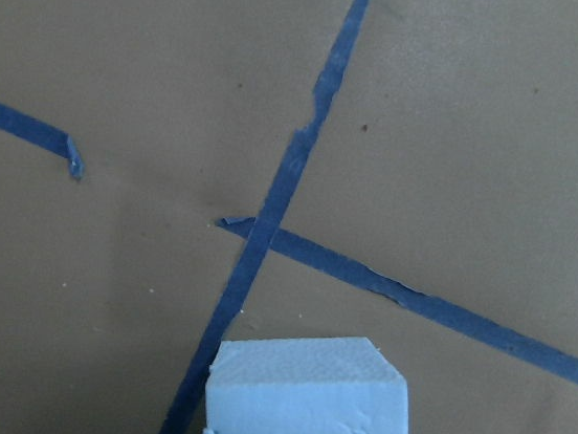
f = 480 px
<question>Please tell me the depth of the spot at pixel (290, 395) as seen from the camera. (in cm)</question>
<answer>13.9</answer>
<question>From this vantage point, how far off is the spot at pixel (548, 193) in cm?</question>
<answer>20.5</answer>
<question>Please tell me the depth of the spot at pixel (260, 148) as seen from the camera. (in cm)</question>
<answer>20.0</answer>
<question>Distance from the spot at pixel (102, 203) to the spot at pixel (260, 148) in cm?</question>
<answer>6.9</answer>
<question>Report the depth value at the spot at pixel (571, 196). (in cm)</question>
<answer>20.5</answer>
